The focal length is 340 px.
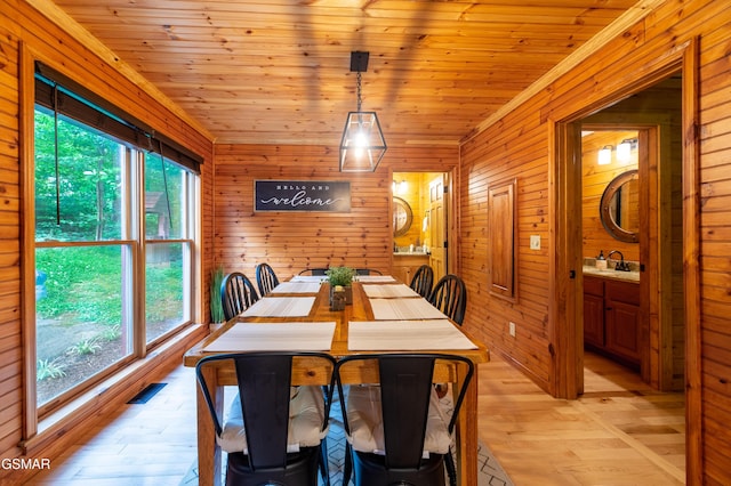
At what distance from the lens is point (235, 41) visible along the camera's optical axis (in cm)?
220

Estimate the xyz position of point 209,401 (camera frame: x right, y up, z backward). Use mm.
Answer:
(-556, -564, -1218)

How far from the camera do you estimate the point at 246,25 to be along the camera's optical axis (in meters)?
2.04

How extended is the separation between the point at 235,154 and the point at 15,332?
10.6ft

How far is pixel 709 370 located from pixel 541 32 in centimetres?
200

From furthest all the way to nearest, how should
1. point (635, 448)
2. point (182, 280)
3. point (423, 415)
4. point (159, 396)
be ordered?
point (182, 280) → point (159, 396) → point (635, 448) → point (423, 415)

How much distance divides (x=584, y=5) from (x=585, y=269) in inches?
109

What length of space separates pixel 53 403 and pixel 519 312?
346 centimetres

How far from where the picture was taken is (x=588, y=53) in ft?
7.34

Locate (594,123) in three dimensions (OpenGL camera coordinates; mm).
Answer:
(1858, 968, -2770)

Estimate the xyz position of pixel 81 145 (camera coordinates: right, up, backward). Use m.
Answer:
(-1.87, 0.64, -2.25)

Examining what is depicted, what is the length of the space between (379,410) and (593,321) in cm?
309

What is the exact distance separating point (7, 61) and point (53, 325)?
4.69ft

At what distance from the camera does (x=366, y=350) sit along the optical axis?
128 centimetres

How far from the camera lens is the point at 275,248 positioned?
454 centimetres

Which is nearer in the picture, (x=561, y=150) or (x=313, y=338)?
(x=313, y=338)

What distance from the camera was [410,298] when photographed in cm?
226

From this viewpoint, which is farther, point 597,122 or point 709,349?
point 597,122

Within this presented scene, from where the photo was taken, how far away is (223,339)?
4.66 feet

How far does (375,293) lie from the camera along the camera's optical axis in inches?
96.7

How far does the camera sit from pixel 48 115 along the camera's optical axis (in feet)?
6.49

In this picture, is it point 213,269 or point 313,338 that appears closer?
point 313,338

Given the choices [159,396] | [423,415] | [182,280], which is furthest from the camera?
[182,280]
